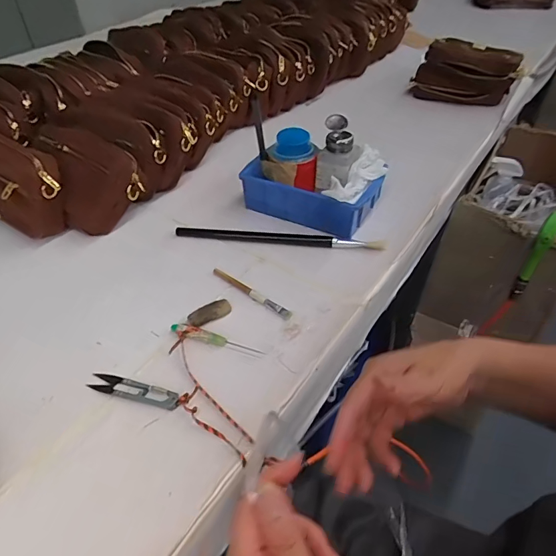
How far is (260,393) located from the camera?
44.3 cm

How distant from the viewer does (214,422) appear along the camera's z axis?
41.8 cm

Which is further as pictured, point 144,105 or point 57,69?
point 57,69

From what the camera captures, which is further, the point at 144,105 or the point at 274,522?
the point at 144,105

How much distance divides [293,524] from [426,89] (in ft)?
3.428

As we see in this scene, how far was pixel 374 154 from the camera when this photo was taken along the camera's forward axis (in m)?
0.648

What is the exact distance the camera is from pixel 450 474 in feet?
2.990

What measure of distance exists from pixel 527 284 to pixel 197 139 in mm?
666

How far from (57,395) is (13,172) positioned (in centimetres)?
32.1

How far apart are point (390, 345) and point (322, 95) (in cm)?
66.6

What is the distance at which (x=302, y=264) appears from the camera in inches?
23.33

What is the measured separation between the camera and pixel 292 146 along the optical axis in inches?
26.31

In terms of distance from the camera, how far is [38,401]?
0.448 meters

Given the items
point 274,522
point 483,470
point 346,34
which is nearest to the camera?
point 274,522

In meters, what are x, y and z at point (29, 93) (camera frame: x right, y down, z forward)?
(-0.448, -0.332, 0.776)

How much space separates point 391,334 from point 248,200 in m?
0.583

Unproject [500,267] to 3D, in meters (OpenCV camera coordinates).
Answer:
(0.416, -0.019, 0.803)

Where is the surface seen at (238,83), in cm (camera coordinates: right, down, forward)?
(-8.0, -39.2, 86.5)

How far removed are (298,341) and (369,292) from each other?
0.406 ft

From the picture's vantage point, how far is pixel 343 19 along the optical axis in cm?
104.7

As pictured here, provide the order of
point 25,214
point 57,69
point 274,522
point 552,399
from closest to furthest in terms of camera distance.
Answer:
point 274,522
point 552,399
point 25,214
point 57,69

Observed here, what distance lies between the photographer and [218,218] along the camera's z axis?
0.657 meters
